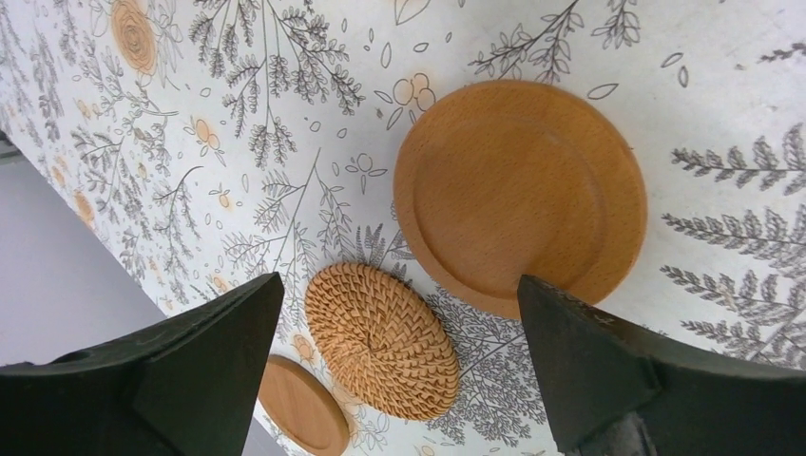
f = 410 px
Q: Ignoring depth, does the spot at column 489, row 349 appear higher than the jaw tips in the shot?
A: No.
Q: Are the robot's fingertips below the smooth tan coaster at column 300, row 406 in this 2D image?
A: No.
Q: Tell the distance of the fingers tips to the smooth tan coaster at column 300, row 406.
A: The fingertips are 7.6 inches from the smooth tan coaster at column 300, row 406.
